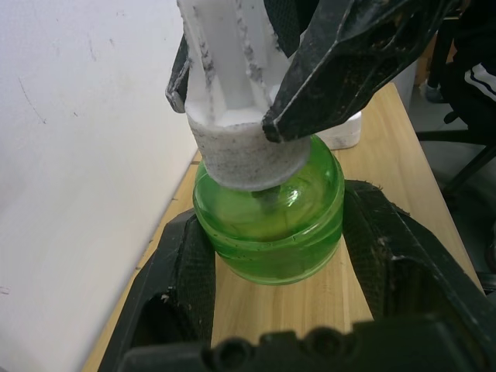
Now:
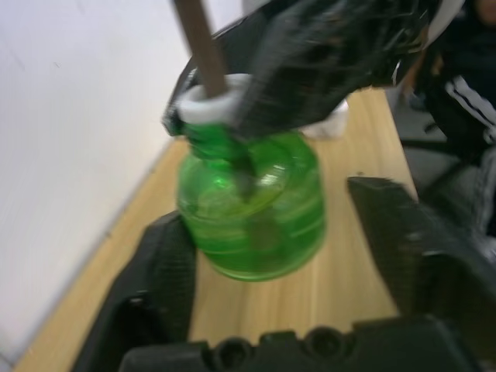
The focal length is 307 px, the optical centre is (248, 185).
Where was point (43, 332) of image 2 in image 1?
[86, 371]
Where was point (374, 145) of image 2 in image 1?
[392, 148]
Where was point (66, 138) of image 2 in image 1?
[89, 179]
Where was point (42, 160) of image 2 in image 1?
[69, 204]
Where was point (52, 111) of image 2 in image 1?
[74, 157]
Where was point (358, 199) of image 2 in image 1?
on the gripper
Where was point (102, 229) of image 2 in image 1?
[131, 261]
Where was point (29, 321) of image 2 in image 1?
[71, 359]
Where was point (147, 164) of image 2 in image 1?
[168, 192]
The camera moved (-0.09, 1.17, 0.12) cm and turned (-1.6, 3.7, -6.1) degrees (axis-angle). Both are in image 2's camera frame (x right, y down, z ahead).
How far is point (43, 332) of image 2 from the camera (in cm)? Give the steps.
In image 1: (86, 371)
Lens distortion: small
Corrected for the turn = (86, 371) rotated by (1.6, -3.7, 6.1) degrees = (43, 347)
Parallax in y = 347 - 332 = 15 px
Pixels from centre = 347 - 185 = 162 px
Depth = (focal length · move down - pixels from centre · move ahead) / parallax = (307 · 1.17 - 162 · 0.12) / 15 = (359.19 - 19.44) / 15 = 339.75 / 15 = 22.6 cm
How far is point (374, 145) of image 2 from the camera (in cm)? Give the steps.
In image 1: (392, 148)
Lens distortion: small
Corrected for the turn = (392, 148) rotated by (1.6, -3.7, 6.1) degrees = (372, 155)
Parallax in y = 155 - 145 = 10 px
Pixels from centre = 155 - 185 = -30 px
Depth = (focal length · move down - pixels from centre · move ahead) / parallax = (307 · 1.17 - (-30) · 0.12) / 10 = (359.19 - (-3.6)) / 10 = 362.79 / 10 = 36.3 cm
